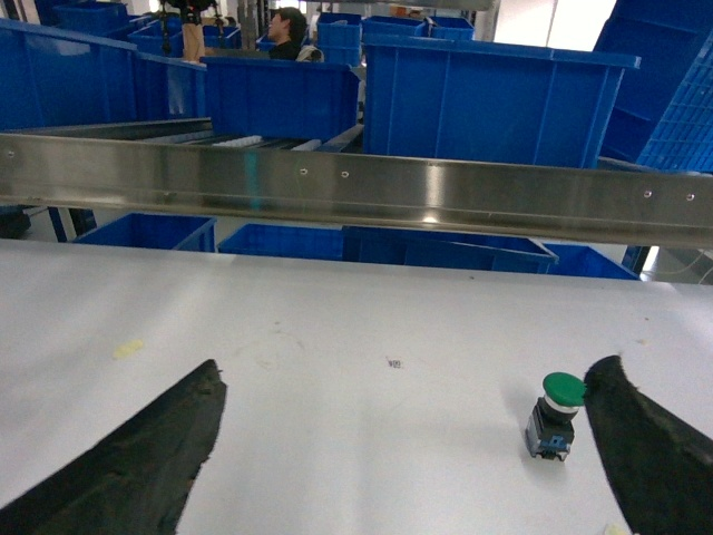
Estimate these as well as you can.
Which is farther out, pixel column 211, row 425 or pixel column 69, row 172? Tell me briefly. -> Pixel column 69, row 172.
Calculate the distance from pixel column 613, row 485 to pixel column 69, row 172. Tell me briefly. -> Straight line: 28.8 inches.
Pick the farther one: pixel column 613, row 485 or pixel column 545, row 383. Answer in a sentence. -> I think pixel column 545, row 383.
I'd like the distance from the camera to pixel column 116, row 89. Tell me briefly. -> Close to 36.5 inches.
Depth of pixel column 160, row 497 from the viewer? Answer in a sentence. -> That's 3.0 inches.
